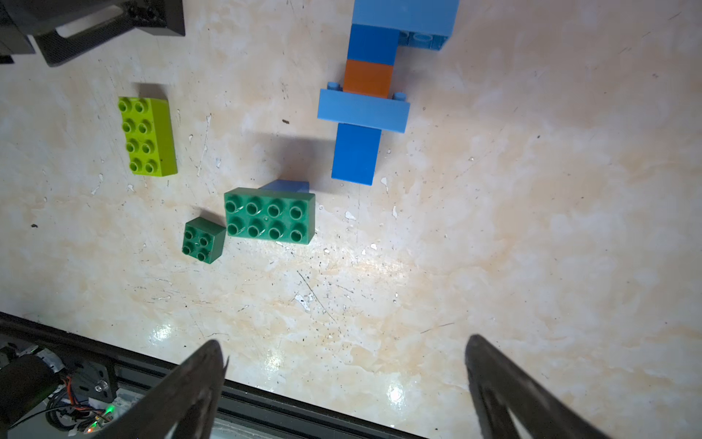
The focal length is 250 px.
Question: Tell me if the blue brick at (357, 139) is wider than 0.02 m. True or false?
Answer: true

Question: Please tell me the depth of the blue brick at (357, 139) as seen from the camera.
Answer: 17.9 cm

